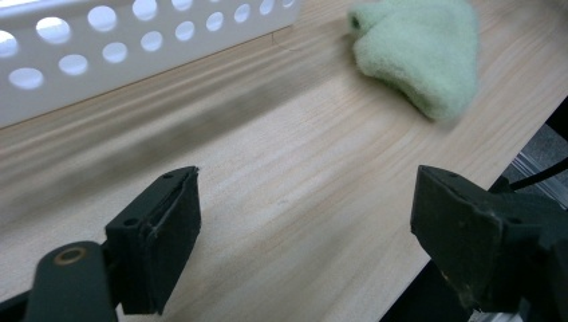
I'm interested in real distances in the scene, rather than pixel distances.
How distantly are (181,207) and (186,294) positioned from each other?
38 mm

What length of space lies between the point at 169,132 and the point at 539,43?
28.4cm

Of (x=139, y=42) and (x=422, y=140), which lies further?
(x=422, y=140)

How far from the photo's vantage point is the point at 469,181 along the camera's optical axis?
0.079 metres

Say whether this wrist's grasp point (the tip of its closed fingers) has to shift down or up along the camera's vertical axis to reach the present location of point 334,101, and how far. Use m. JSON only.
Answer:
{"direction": "up", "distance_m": 0.038}

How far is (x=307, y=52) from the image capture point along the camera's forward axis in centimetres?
16.6

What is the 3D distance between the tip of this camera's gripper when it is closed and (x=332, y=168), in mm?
24

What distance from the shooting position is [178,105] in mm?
130

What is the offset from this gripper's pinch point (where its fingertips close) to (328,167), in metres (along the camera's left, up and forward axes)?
(-0.010, 0.004, 0.020)

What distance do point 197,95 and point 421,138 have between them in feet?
0.383

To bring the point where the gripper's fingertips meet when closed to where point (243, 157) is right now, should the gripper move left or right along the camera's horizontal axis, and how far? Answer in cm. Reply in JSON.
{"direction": "left", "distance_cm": 2.8}

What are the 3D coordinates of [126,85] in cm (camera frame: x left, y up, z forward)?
(7.0, 3.4, 12.9)

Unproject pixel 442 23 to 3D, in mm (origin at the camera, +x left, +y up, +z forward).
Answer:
(-92, 79, 166)

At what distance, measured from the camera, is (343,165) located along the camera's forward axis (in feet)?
0.443

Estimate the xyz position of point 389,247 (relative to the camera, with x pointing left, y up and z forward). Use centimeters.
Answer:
(-4.4, -3.6, 12.1)

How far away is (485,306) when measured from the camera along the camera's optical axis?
0.063m

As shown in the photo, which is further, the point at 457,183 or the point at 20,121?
the point at 20,121

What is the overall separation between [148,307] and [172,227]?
0.059 feet

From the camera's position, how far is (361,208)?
0.126 metres

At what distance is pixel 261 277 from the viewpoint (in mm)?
104

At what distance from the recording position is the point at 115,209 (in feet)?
0.342

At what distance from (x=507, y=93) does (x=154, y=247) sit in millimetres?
227

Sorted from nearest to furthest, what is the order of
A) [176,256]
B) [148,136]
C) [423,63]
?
1. [176,256]
2. [148,136]
3. [423,63]

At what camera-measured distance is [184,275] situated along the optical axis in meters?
0.099

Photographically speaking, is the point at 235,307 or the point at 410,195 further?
the point at 410,195

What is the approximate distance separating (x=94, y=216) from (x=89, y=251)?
0.164 ft

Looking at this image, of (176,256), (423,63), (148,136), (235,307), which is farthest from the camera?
(423,63)
